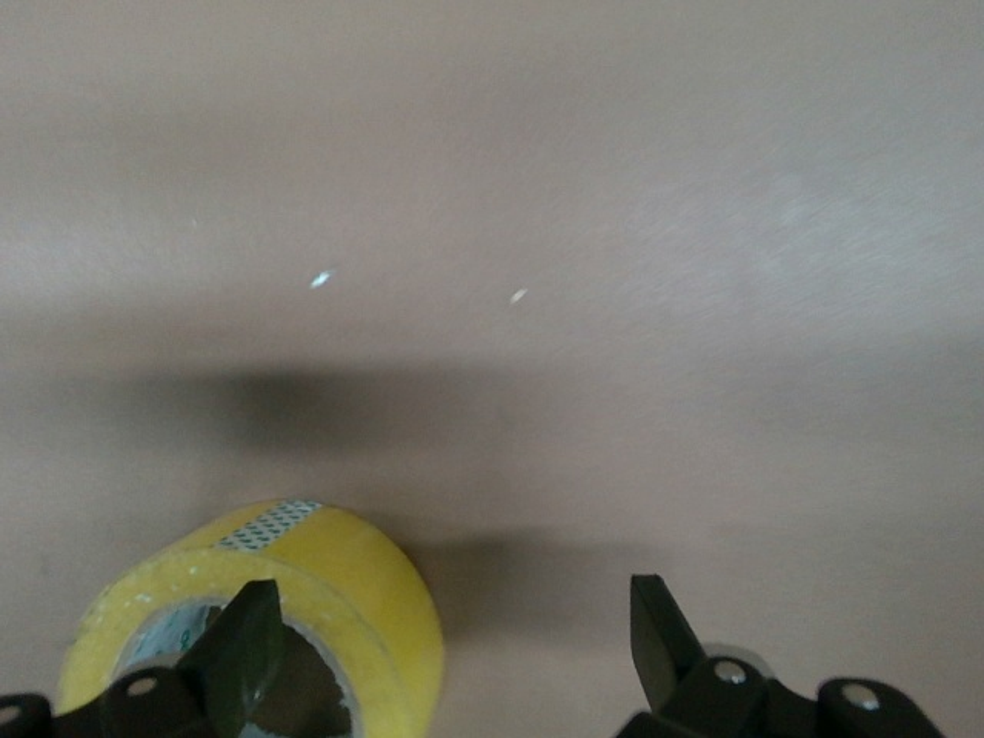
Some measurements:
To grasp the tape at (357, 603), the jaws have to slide left.
